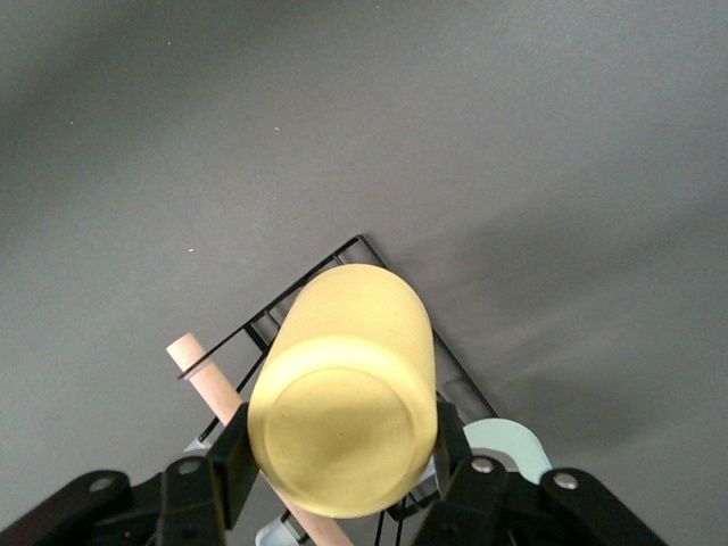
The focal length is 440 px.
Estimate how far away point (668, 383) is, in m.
0.348
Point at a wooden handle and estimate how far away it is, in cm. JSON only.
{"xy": [185, 352], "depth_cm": 20.3}
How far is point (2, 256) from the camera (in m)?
0.415
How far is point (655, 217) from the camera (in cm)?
32.5
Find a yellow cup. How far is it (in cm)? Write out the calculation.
Position in the image: (342, 418)
Edge pixels: (269, 356), (436, 428)
Span in pixels = sqrt((436 - 269)^2 + (428 - 356)^2) = 182 px
Real span: about 5.4 cm
Depth = focal length * real span / span in pixels = 440 * 5.4 / 182 = 13.1 cm
